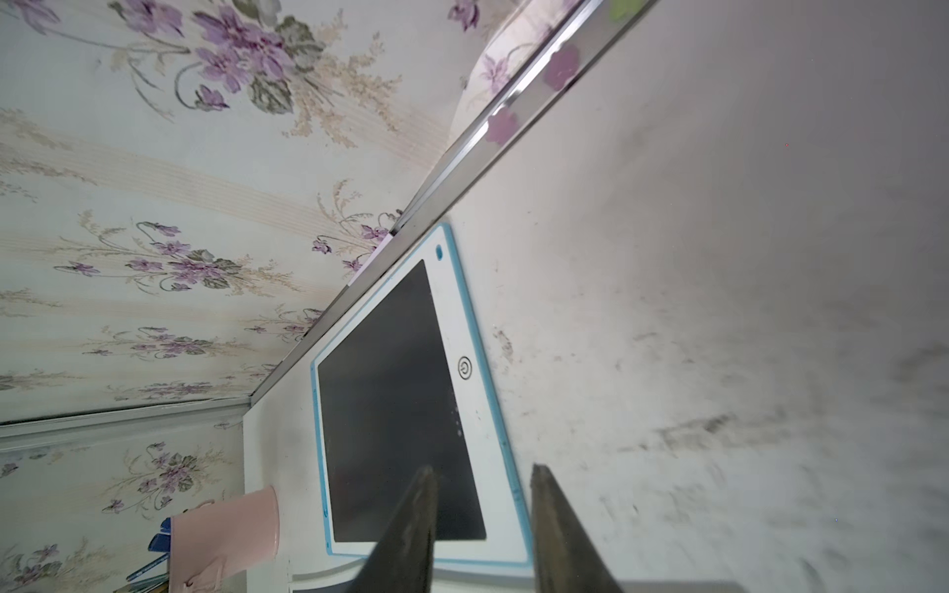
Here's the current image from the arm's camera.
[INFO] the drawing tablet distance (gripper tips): 6.6 inches
